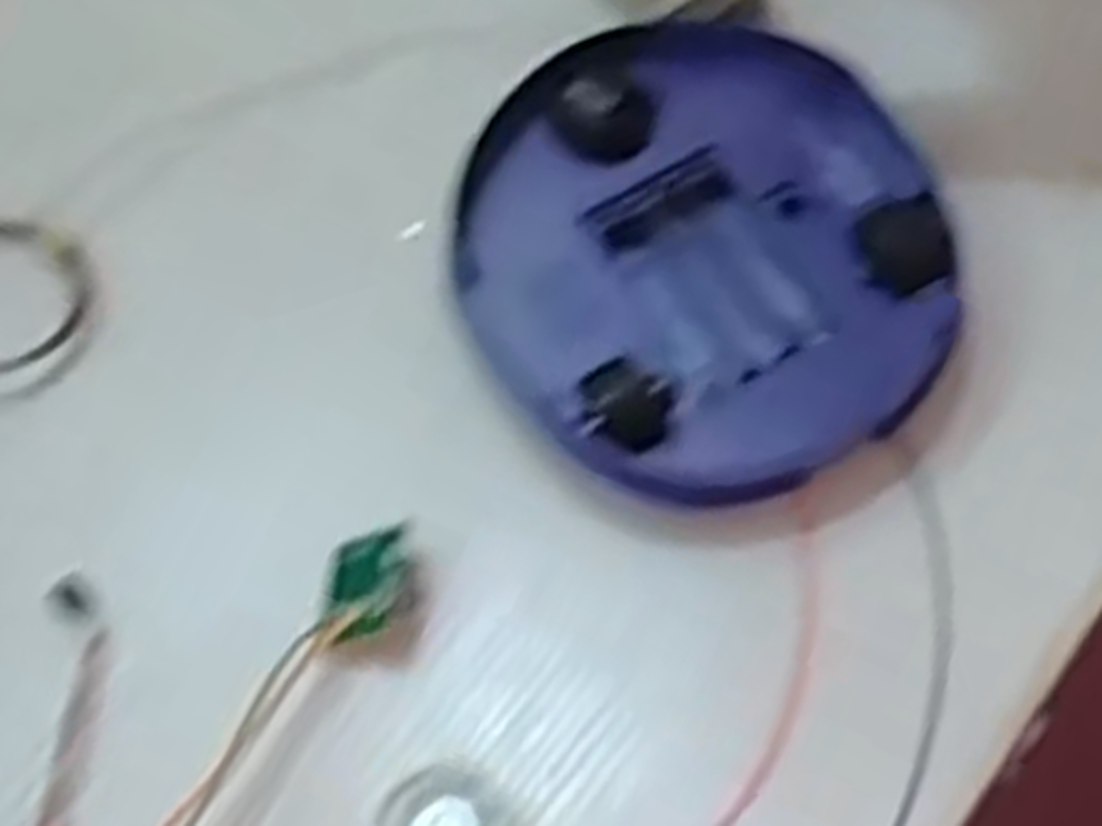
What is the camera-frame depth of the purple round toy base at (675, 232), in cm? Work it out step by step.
Opposite edges: (450, 261), (959, 265)
Physical span parallel to the image plane ≈ 11.4 cm
Apparent span = √((959 − 450)² + (265 − 261)²) = 509 px
Focal length ≈ 1690 px
Depth = focal length × physical span ÷ apparent span = 1690 × 11.4 ÷ 509 = 37.9 cm
